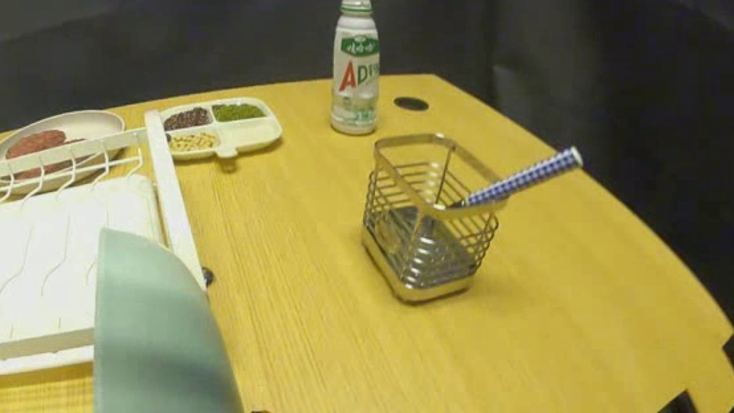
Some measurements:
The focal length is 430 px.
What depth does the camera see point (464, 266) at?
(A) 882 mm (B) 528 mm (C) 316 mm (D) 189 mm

(C) 316 mm

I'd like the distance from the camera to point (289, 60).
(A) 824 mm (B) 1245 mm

(A) 824 mm

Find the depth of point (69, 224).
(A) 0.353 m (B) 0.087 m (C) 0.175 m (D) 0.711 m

(A) 0.353 m

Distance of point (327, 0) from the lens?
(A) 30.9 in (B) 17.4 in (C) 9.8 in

(A) 30.9 in

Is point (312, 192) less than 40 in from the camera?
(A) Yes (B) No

(A) Yes

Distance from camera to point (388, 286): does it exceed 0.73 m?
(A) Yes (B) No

(B) No

